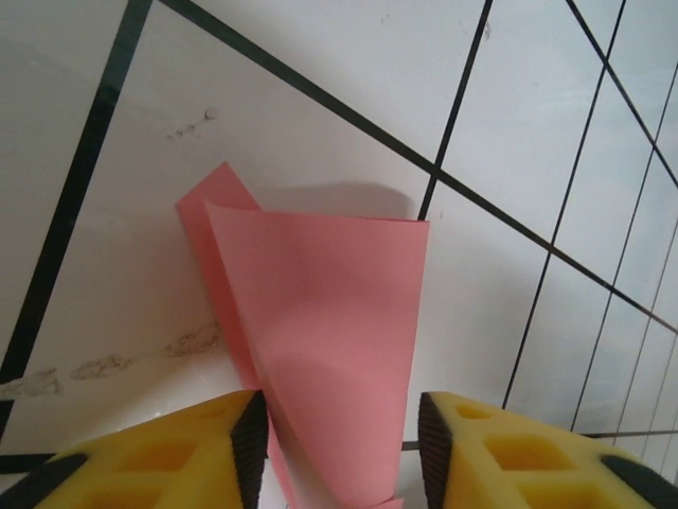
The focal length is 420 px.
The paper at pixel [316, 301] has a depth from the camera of 12 cm.
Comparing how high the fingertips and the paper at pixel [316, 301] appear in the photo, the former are lower.
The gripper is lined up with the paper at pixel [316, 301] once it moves 1 cm to the left and 1 cm up.
